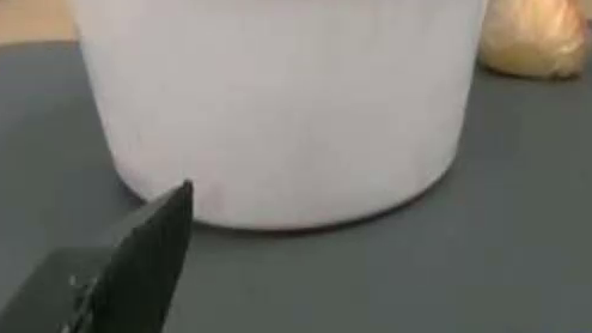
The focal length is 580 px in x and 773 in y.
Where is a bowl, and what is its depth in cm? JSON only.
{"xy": [275, 50], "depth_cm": 22.6}
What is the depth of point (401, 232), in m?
0.278
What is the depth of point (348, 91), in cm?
24.6
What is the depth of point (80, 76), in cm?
42.9
